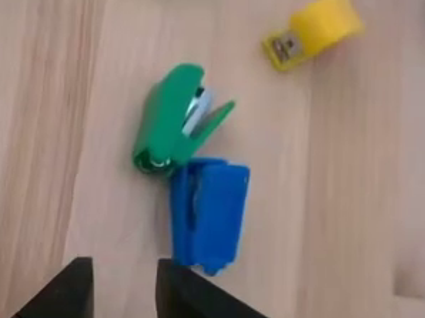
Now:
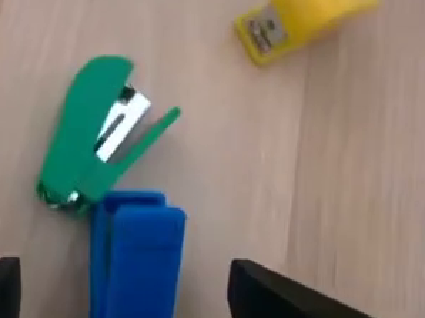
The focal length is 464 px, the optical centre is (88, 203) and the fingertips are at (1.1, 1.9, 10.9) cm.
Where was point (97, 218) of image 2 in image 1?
[182, 177]
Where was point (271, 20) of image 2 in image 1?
[290, 40]
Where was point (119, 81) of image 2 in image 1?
[195, 83]
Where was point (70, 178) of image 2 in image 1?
[167, 148]
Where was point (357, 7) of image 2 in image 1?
[349, 33]
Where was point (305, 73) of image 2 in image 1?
[311, 77]
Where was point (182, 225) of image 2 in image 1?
[248, 177]
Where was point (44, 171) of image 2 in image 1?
[143, 145]
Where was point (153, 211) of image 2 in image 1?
[229, 169]
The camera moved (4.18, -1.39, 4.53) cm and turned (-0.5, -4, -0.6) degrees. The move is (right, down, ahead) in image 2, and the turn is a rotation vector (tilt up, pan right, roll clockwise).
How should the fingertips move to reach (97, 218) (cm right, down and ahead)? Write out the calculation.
Same point in image 1: (182, 177)
Lens distortion: small
Without the rotation = (182, 177) rotated by (0.5, 4, 0.6) degrees = (217, 174)
Parallax in x = 217 − 97 = 120 px
Pixels from centre = 217 − 88 = 129 px
Depth = (focal length × move right − pixels from centre × move ahead) ÷ parallax = (464 × 4.18 − 129 × 4.53) ÷ 120 = (1939.52 − 584.37) ÷ 120 = 1355.15 ÷ 120 = 11.3 cm
Right of the camera = (x − centre x) × depth ÷ focal length = (97 − 88) × 11.3 ÷ 464 = 0.2 cm
Down from the camera = (y − centre y) × depth ÷ focal length = (218 − 203) × 11.3 ÷ 464 = 0.4 cm
Offset = (right, down, depth) − fingertips = (0.2, 0.4, 11.3) − (1.1, 1.9, 10.9) = (-0.9, -1.5, 0.4) cm
If I closed now, would that point be between the fingertips? maybe
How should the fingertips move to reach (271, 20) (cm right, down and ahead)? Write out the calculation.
Same point in image 1: (290, 40)
Lens distortion: small
Without the rotation = (290, 40) rotated by (0.5, 4, 0.6) degrees = (332, 32)
Parallax in x = 332 − 271 = 61 px
Pixels from centre = 332 − 88 = 244 px
Depth = (focal length × move right − pixels from centre × move ahead) ÷ parallax = (464 × 4.18 − 244 × 4.53) ÷ 61 = (1939.52 − 1105.32) ÷ 61 = 834.2 ÷ 61 = 13.7 cm
Right of the camera = (x − centre x) × depth ÷ focal length = (271 − 88) × 13.7 ÷ 464 = 5.4 cm
Down from the camera = (y − centre y) × depth ÷ focal length = (20 − 203) × 13.7 ÷ 464 = -5.4 cm
Offset = (right, down, depth) − fingertips = (5.4, -5.4, 13.7) − (1.1, 1.9, 10.9) = (4.3, -7.3, 2.8) cm
If I closed now, would that point be between the fingertips? no
